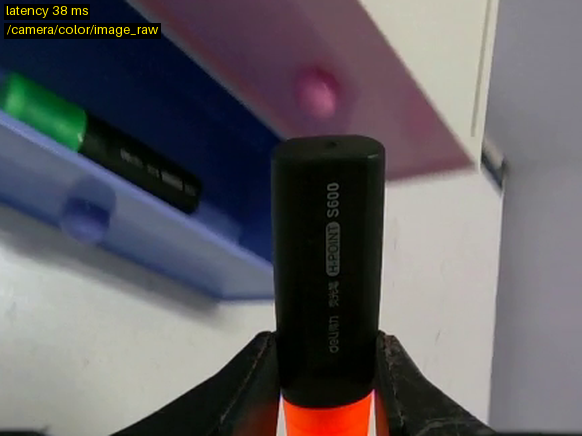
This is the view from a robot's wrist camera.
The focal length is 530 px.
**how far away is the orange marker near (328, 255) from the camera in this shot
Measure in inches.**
Roughly 4.8 in.

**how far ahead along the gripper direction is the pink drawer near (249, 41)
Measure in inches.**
Roughly 4.8 in ahead of the tips.

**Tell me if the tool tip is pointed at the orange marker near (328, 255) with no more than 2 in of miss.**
yes

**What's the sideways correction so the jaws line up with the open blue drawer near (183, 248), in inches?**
I'd say 2.8 in to the left.

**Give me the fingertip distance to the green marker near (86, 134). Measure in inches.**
6.6 in, roughly.

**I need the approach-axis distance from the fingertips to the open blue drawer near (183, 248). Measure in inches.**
That'd be 3.4 in.

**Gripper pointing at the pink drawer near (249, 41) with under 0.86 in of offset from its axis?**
no

